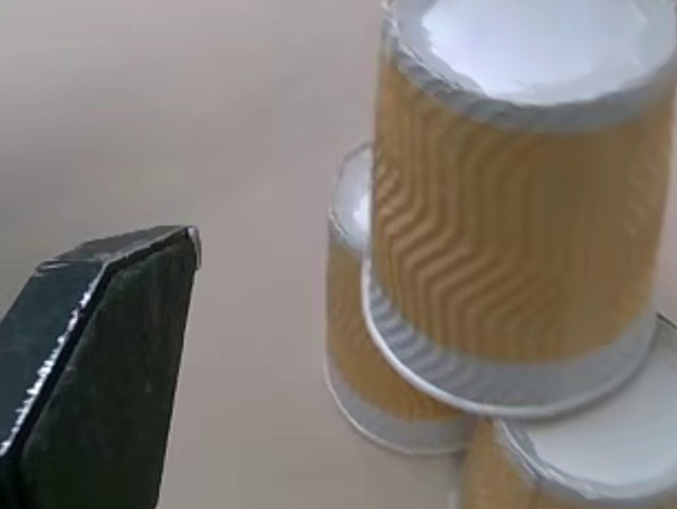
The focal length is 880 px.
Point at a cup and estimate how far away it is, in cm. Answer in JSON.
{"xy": [534, 38], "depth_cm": 15.9}
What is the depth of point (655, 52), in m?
0.15
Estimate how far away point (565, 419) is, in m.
0.19
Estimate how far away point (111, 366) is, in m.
0.07
